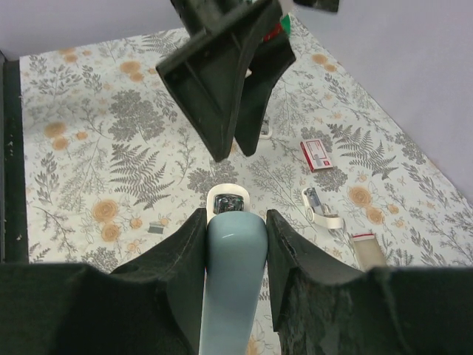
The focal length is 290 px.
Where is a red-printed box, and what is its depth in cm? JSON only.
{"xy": [314, 151], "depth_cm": 53.5}
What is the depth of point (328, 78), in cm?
67.1
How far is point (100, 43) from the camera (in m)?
0.701
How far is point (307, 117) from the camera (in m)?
0.599
